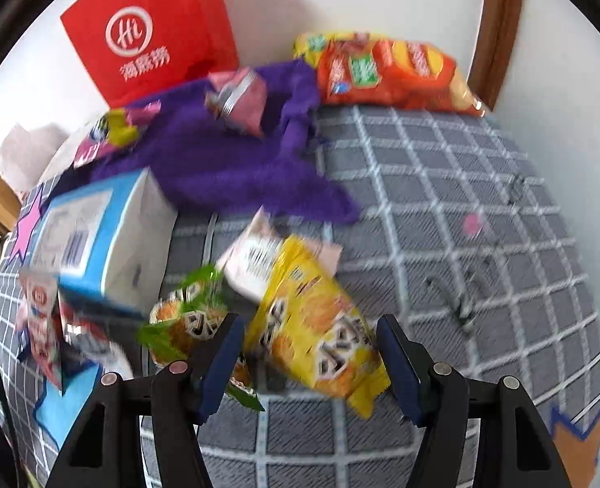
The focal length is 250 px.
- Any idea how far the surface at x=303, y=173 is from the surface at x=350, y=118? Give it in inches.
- Straight line: 4.8 in.
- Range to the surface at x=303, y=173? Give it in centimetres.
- About 15.3 cm from the camera.
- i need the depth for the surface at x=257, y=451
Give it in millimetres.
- Roughly 101 mm.
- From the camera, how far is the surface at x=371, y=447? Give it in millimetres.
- Somewhere near 96 mm.
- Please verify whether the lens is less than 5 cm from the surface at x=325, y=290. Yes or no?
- No
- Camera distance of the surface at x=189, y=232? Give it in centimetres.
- Its depth is about 18.1 cm.
